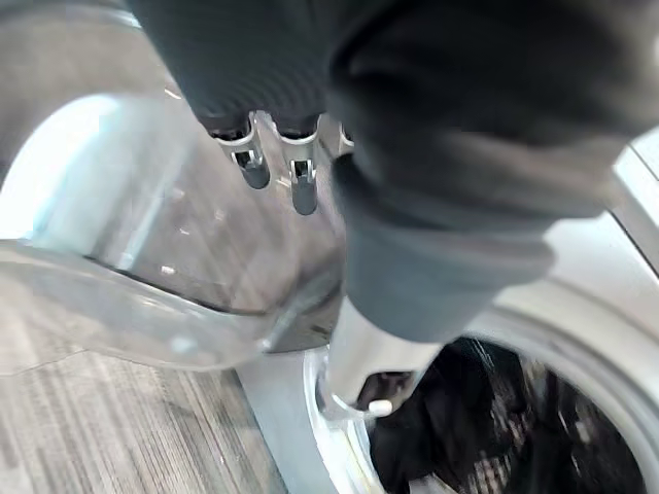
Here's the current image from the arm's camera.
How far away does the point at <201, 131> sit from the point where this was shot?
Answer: 17.8 centimeters
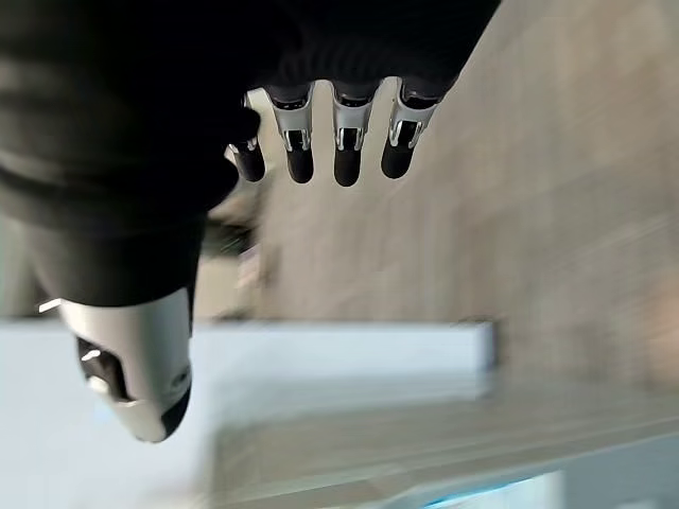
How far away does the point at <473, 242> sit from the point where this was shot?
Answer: 94.0 centimeters
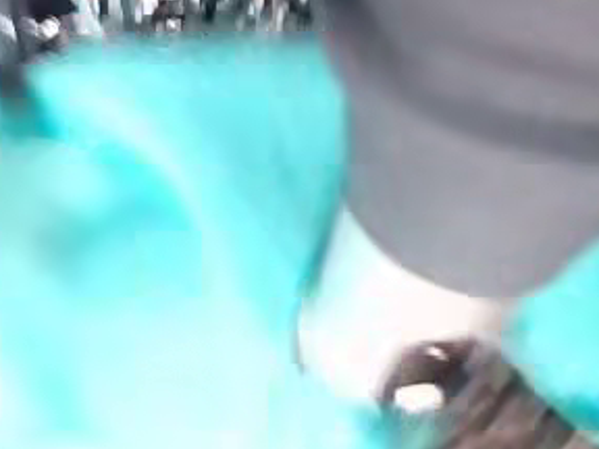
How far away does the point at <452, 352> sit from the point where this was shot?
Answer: 10.4 centimeters
